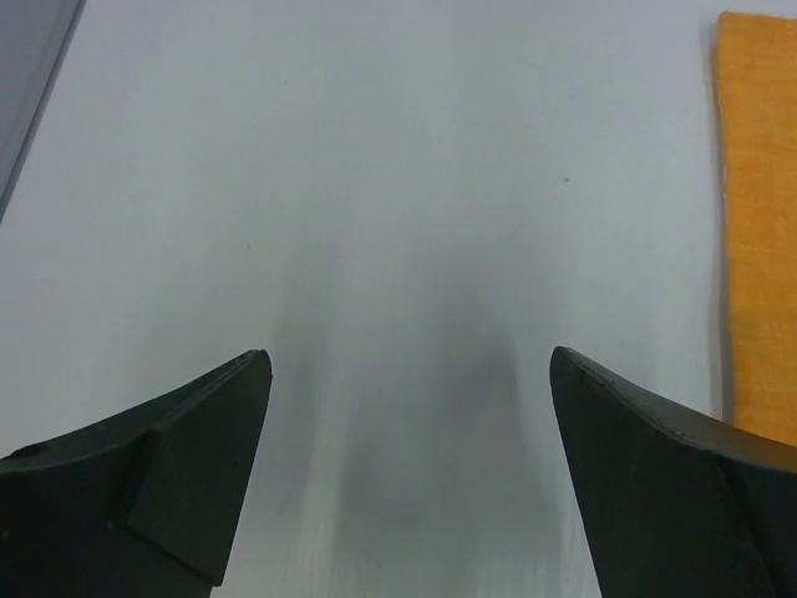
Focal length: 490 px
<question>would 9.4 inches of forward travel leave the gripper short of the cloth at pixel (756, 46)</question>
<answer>No.</answer>
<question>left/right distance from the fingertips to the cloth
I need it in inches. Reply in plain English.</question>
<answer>The lateral shift required before the jaws line up with the cloth is 5.6 inches right.</answer>
